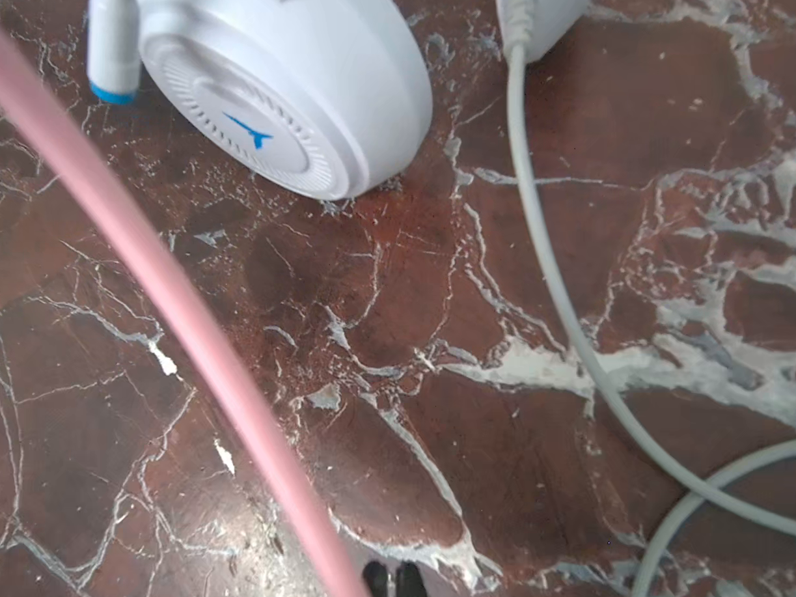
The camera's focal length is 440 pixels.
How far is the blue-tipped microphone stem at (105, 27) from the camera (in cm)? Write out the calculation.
Real span ≈ 1.1 cm
Endpoints: (87, 27), (138, 27)
Span in the image = 138 - 87 = 51 px
Depth = focal length × real span / span in the image = 440 × 1.1 / 51 = 9.5 cm
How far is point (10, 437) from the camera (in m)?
0.22
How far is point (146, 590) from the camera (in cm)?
17.9
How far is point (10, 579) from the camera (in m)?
0.20
